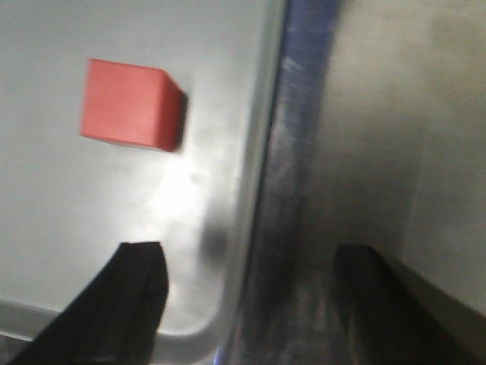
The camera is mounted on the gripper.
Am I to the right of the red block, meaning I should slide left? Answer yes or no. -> yes
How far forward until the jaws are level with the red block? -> 0.065m
